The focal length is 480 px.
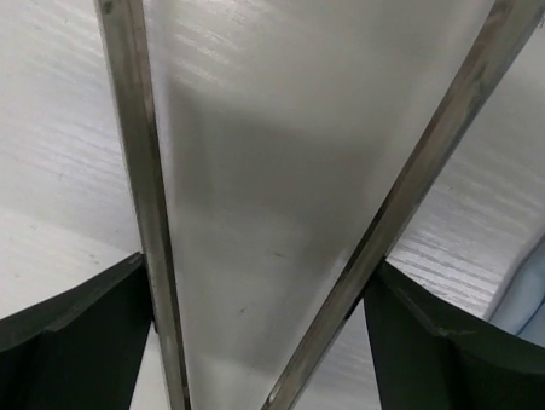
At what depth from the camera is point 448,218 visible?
0.140 meters

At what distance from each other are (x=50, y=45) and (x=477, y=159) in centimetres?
12.0

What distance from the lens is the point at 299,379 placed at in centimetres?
17.3

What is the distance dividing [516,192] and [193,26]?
100 millimetres

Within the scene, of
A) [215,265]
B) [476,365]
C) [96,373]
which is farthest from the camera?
[215,265]

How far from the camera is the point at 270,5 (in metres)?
0.118

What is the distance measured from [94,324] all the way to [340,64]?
85 millimetres

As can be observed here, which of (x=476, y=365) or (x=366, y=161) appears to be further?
(x=366, y=161)

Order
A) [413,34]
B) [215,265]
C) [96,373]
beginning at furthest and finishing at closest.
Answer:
1. [215,265]
2. [413,34]
3. [96,373]

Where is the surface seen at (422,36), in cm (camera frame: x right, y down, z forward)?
(3.7, -4.2, 11.8)

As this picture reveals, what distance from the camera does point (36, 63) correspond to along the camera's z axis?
12.8 cm

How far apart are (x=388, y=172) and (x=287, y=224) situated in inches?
1.33

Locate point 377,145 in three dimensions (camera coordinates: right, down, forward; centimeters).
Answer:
(2.9, -1.6, 13.2)

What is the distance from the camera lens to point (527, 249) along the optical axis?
0.142 metres

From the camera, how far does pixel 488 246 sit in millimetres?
143

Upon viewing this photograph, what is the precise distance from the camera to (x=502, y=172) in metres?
0.132

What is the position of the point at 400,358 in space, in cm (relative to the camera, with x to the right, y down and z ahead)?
(2.3, 2.8, 8.6)

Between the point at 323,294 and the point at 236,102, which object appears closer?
the point at 236,102

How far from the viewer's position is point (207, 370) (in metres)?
0.174

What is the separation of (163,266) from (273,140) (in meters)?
0.054

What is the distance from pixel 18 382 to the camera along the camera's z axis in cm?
6.8

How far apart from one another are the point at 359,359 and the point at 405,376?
3.46 inches

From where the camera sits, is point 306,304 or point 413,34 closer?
point 413,34
